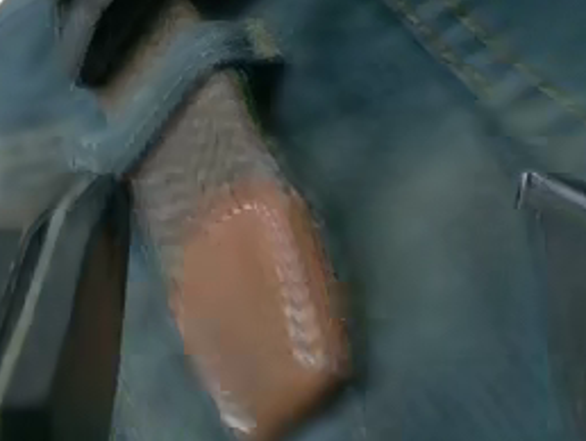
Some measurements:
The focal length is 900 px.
So how far away from us is pixel 12,71 in this picture? No need to be exact. -> 27 cm from the camera.
Pixel 12,294 or pixel 373,17, which one's closer? -> The closer one is pixel 12,294.
Distance of pixel 250,437 from the lens? No need to be exact. -> Approximately 15 cm.
What's the straight distance from pixel 450,60 over to pixel 12,71? No need to be exact. -> Somewhere around 15 cm.
From this vantage point, how far off is pixel 450,60? No need to be exact. -> I'd say 17 cm.
Give me the range from the camera to pixel 257,373. No need to be exact. -> It's about 15 cm away.
